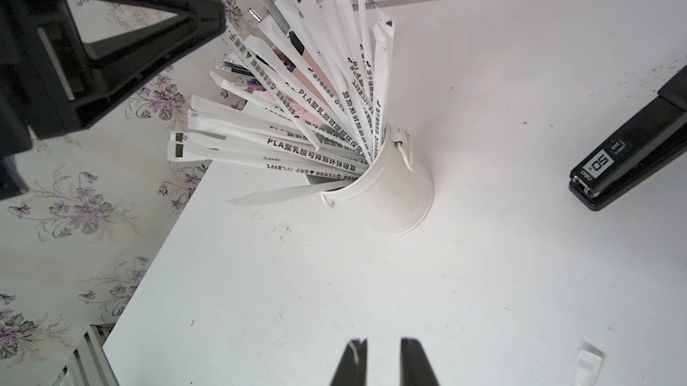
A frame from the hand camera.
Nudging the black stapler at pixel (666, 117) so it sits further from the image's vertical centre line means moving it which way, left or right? right
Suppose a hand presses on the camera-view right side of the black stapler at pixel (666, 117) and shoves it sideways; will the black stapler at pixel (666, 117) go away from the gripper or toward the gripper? toward the gripper
